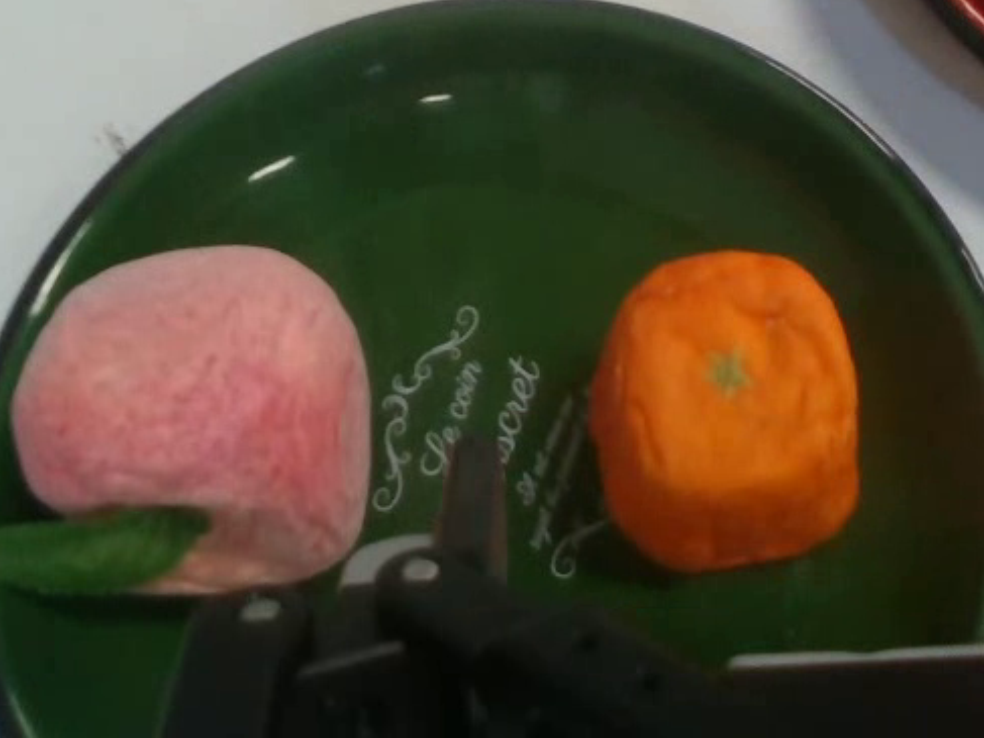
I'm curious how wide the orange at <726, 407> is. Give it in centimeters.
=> 5.7cm
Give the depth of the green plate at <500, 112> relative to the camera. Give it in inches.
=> Approximately 12.3in.
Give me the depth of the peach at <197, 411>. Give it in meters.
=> It's about 0.232m away.
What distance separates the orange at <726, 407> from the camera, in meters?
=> Its depth is about 0.240m.
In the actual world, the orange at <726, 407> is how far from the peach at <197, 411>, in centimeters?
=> I get 10.2cm.
